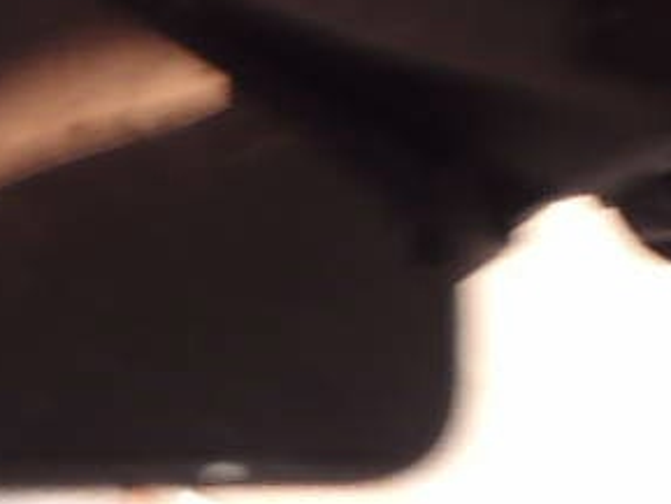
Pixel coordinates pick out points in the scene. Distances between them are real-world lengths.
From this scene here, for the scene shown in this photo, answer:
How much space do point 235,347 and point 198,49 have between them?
0.04 meters

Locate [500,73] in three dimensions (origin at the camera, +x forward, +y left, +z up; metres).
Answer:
(0.135, -0.021, 0.022)

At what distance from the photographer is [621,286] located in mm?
463

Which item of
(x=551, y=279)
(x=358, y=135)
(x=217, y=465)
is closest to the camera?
(x=217, y=465)

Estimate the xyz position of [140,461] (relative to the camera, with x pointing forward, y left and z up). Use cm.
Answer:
(12.3, 2.3, -2.5)

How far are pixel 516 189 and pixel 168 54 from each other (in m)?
0.06

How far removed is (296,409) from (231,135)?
36 mm

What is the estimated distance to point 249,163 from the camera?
138 millimetres

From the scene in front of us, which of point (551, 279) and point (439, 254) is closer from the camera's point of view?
point (439, 254)

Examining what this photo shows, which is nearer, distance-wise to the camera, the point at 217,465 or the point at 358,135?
the point at 217,465

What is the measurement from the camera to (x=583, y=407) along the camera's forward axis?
15.07 inches

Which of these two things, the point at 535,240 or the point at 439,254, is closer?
the point at 439,254

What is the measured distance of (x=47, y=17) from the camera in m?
0.13

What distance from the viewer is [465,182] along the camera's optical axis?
0.511 feet

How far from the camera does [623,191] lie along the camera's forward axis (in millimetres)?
162

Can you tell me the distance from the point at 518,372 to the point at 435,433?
0.24 meters

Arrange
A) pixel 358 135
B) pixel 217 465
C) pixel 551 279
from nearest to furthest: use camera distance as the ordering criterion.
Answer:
pixel 217 465 → pixel 358 135 → pixel 551 279

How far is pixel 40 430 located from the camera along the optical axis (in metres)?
0.12

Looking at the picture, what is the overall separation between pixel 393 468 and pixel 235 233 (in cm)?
3.6

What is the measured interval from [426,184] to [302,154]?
0.063 feet

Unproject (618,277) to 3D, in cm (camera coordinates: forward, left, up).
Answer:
(46.6, -12.6, -1.1)

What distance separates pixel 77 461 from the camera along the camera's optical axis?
121 mm

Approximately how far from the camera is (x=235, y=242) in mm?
135
